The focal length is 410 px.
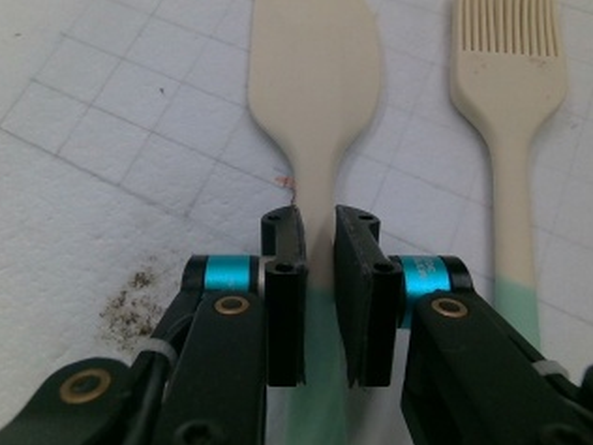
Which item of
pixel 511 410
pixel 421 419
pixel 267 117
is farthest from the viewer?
pixel 267 117

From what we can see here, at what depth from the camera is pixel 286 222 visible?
8.6cm

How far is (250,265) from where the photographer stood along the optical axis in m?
0.07

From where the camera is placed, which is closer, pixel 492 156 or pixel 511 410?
pixel 511 410

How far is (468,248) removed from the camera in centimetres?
11.4

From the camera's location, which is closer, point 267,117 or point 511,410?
point 511,410

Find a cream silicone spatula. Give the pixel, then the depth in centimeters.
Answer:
[312, 81], 11.1 centimeters

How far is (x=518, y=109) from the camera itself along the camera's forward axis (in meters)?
0.12

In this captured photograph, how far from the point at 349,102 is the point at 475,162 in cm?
4.3

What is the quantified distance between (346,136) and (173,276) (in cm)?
6.1

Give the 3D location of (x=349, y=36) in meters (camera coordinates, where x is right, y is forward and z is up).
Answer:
(0.015, 0.119, 0.054)

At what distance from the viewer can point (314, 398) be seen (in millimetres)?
88

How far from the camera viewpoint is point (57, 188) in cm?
12.0

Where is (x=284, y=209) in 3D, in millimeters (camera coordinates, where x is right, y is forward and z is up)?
(-3, 92, 3)

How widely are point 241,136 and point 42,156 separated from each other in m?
0.06

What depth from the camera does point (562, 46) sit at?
0.412ft

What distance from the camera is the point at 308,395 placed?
3.47 inches

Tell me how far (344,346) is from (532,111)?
8.9cm
